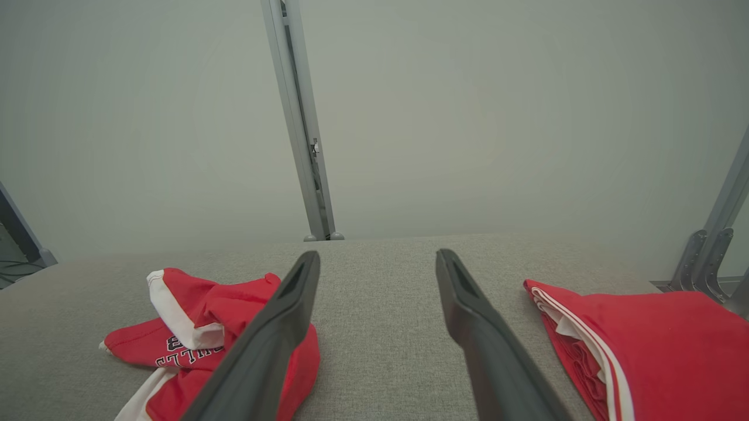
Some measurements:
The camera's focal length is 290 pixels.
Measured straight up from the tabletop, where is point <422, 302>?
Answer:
0.0 centimetres.
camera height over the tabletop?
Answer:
22.1 centimetres.
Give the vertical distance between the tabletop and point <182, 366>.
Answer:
2.1 centimetres.
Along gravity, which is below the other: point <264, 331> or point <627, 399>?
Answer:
Point <627, 399>.
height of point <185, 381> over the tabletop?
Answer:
1.7 centimetres.
